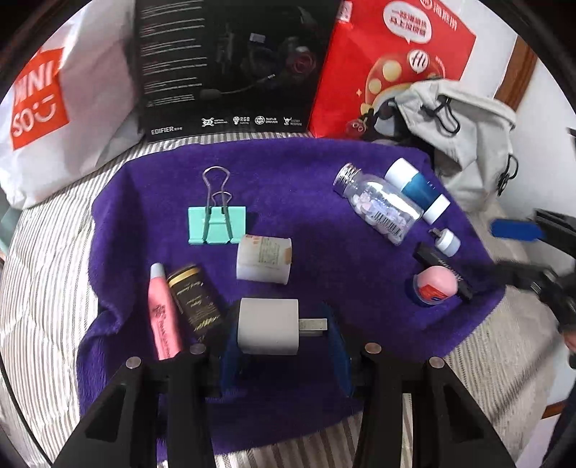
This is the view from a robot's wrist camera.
the white jar at (264, 257) range from camera (mm): 126
the purple towel at (306, 179) / the pink tube at (164, 317) distance (mm): 169
measured depth of the dark gold-capped tube at (194, 302) (mm): 123
depth to the purple towel at (306, 179) (mm): 205
the spot at pixel (133, 297) distance from lens (mm): 110
camera range to the white charger cube at (268, 325) (mm): 96
the white charger cube at (268, 325) distance from the white jar at (264, 257) (mm): 43
measured depth of the teal binder clip at (215, 224) (mm): 150
